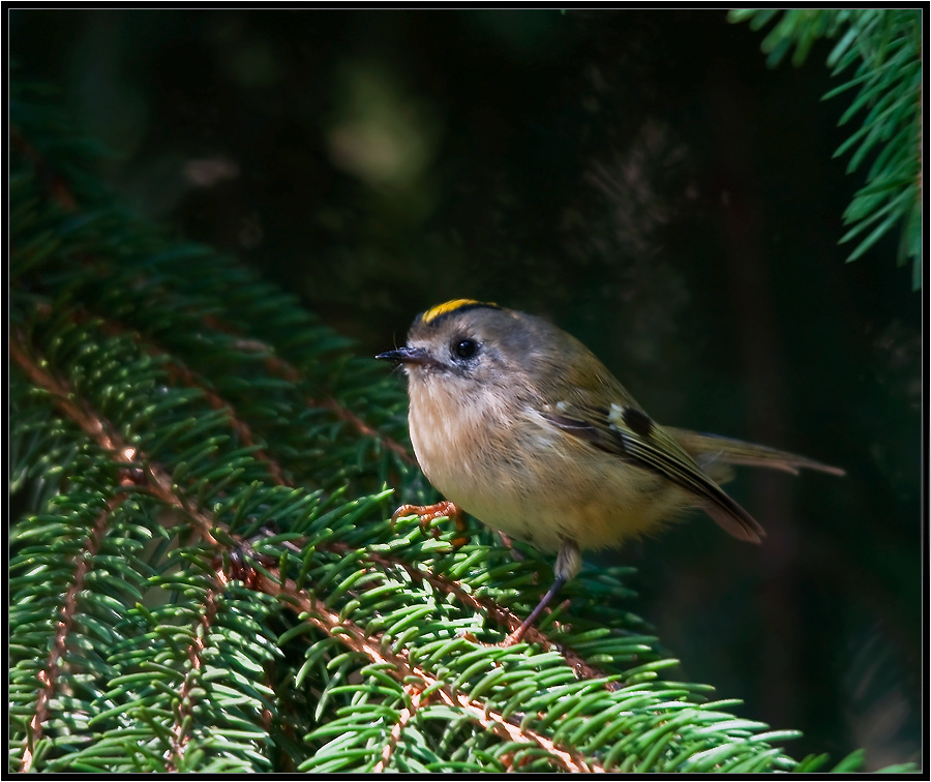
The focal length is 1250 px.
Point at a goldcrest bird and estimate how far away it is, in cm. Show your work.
Pixel: (553, 440)
Endpoints: (376, 357), (760, 531)
Apparent size = √((760 - 376)² + (531 - 357)²) = 422 px
Real size ≈ 7.4 cm
Distance from the camera = focal length · real size / apparent size = 1250 · 7.4 / 422 = 21.9 cm
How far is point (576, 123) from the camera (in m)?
0.238
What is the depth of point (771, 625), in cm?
23.4
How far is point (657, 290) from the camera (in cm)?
24.8
